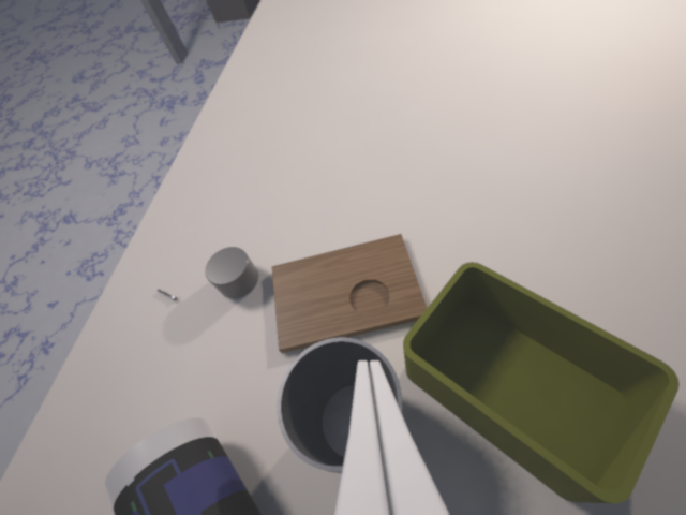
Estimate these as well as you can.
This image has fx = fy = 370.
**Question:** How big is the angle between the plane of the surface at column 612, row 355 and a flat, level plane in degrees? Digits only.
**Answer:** 90

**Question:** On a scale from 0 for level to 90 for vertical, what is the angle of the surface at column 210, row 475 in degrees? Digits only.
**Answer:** 55

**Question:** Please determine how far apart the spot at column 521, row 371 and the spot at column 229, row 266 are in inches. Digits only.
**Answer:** 9.4

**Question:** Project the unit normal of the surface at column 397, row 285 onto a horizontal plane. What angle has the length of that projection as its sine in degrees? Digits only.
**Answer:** 0

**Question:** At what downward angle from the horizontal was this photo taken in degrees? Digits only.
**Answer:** 56

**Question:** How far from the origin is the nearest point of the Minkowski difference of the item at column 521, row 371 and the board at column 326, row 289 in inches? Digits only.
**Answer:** 0.3

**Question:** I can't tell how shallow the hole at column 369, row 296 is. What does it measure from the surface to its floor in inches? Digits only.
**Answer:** 0.2

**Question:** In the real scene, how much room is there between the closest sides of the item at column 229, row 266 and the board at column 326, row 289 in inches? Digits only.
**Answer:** 0.6

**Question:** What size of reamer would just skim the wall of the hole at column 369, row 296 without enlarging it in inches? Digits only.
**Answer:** 1.3

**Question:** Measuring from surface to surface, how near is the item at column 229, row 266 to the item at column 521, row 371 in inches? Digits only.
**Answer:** 5.9

